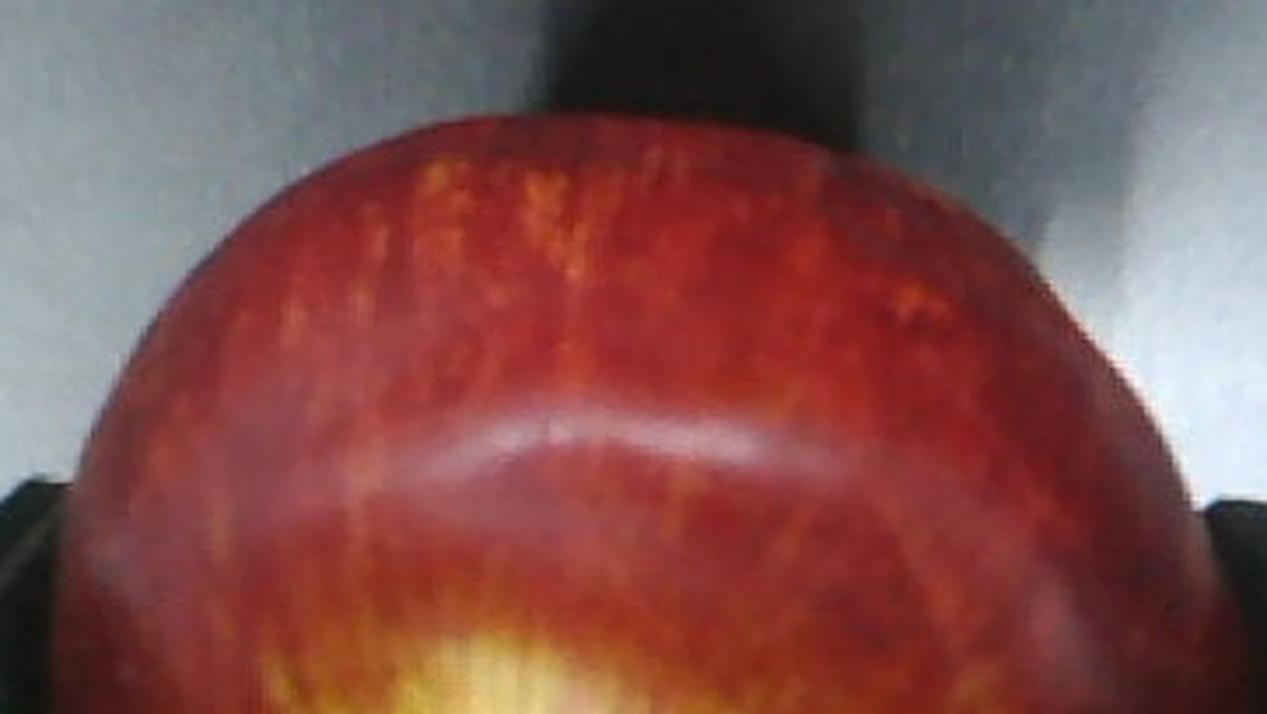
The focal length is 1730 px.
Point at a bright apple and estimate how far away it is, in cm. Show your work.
Position in the image: (649, 635)
Endpoints: (61, 598), (1226, 598)
Apparent span = 1226 − 61 = 1165 px
Actual span ≈ 6.9 cm
Distance from the camera = focal length × actual span ÷ apparent span = 1730 × 6.9 ÷ 1165 = 10.2 cm
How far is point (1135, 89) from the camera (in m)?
0.164
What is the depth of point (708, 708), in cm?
9.4
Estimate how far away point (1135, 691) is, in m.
0.096
